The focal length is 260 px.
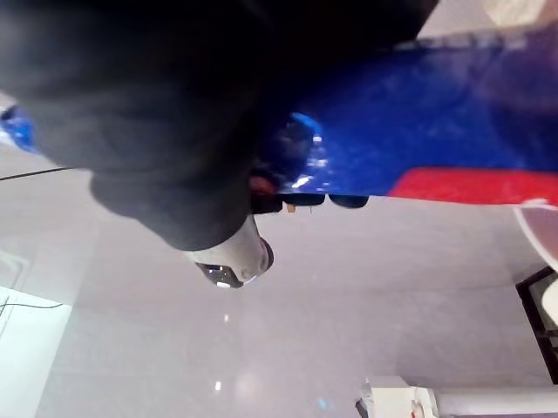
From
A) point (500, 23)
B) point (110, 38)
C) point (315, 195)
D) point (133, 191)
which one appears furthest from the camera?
point (500, 23)

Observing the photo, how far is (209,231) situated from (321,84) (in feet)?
0.16

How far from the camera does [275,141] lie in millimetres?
84

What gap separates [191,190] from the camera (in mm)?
62

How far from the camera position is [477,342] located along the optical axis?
1224mm

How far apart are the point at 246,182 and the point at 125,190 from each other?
3.1 centimetres

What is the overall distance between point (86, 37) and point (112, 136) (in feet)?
0.06

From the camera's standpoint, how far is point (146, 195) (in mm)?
62

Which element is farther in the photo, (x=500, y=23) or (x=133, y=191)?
(x=500, y=23)

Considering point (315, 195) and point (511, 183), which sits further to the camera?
point (315, 195)

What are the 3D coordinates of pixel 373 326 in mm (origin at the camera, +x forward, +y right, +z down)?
(1271, 495, 524)

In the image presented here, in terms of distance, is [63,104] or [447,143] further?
[447,143]

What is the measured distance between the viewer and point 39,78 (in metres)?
0.04

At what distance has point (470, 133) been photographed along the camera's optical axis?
0.218 ft

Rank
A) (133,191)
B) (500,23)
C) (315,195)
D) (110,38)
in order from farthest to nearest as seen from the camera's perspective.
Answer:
(500,23)
(315,195)
(133,191)
(110,38)

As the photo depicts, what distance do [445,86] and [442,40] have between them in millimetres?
11

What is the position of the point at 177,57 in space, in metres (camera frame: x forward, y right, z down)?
(0.042, -0.015, -0.026)

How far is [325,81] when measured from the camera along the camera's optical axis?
0.07 m

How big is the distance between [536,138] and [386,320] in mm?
1413

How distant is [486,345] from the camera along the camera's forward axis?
1.22m

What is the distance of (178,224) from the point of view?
2.74 inches

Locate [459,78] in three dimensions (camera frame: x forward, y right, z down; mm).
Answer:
(61, 44, -33)

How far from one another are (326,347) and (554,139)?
134.5 centimetres
